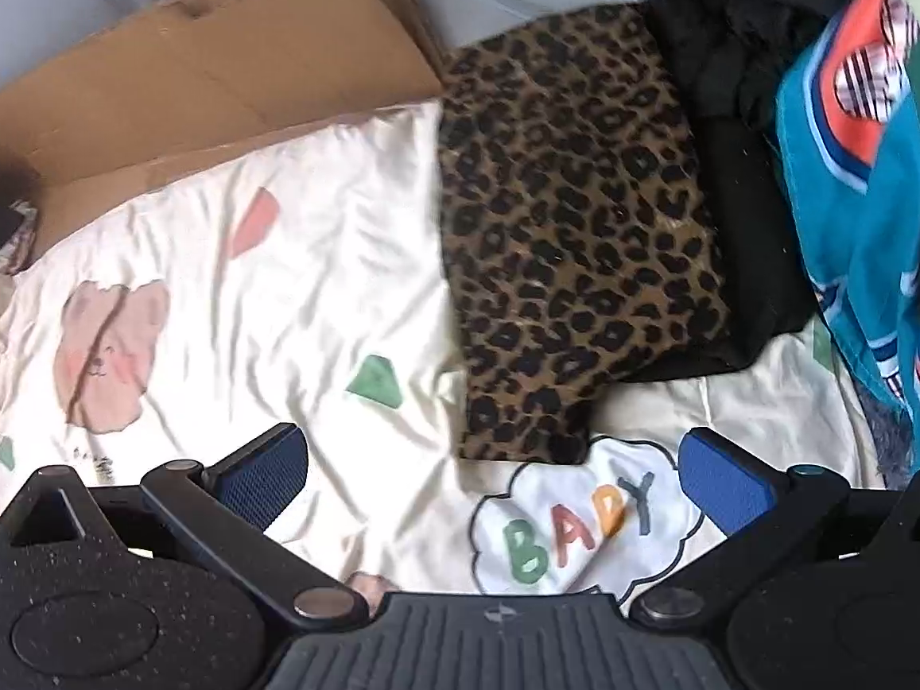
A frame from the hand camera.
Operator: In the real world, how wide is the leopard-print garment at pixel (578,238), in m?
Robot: 0.206 metres
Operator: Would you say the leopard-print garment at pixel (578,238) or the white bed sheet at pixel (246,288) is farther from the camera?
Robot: The white bed sheet
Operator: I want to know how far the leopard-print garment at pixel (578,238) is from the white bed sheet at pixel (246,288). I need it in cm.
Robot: 32.9 centimetres
